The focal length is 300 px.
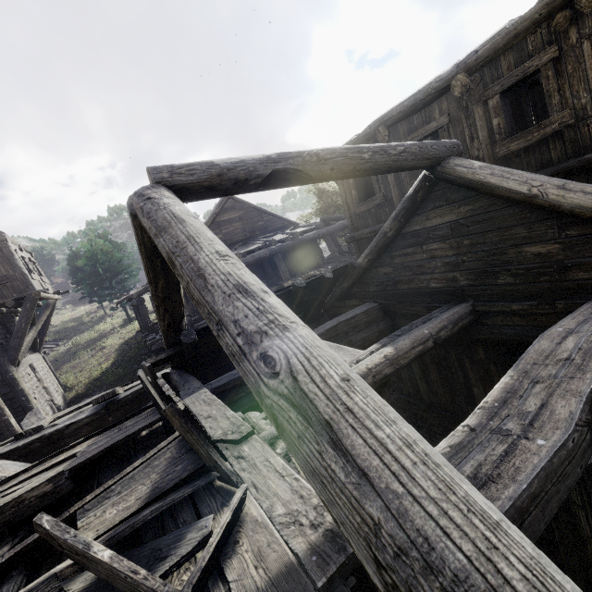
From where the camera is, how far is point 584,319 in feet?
11.1

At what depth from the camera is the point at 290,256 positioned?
19969 mm

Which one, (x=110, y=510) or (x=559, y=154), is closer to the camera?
(x=110, y=510)

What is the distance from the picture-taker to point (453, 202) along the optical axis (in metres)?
5.15

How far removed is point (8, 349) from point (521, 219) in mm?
18207

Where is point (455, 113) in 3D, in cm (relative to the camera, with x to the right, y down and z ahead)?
(375, -429, 695)

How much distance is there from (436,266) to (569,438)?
4.07 metres

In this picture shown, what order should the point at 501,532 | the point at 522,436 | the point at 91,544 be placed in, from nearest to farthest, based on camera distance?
the point at 501,532 → the point at 91,544 → the point at 522,436

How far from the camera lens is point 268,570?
1.75 meters

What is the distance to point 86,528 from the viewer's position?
2.25 m

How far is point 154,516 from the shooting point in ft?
7.80

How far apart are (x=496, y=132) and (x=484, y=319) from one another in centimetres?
427

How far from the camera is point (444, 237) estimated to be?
5.47 m

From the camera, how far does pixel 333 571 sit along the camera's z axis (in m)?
1.64

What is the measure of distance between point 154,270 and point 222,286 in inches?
105

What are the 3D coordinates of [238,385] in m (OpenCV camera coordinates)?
(-1.04, 1.60, 5.32)

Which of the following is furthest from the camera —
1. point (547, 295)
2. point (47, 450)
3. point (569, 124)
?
point (47, 450)

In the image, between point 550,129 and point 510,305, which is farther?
point 550,129

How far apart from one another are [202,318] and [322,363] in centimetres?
1559

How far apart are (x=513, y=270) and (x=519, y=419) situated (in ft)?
10.3

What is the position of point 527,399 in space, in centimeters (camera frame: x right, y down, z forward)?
(197, 88, 252)

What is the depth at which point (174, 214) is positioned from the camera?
2506mm

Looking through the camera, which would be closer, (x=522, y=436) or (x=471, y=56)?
(x=522, y=436)
